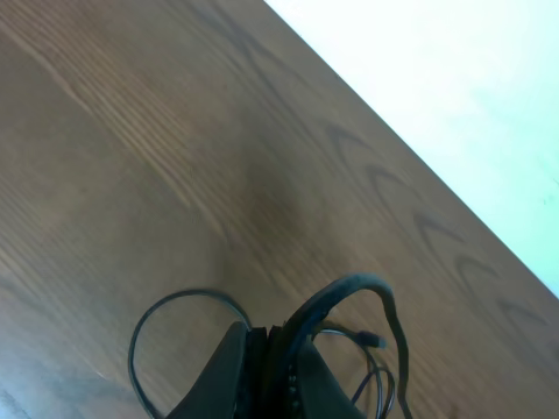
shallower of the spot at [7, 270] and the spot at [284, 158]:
the spot at [7, 270]
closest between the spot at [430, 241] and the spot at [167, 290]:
the spot at [167, 290]
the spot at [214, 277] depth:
0.441 m
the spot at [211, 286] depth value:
0.435 m
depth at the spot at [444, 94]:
0.556 m
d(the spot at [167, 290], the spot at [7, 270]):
0.155 m
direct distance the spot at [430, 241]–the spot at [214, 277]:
0.352 m
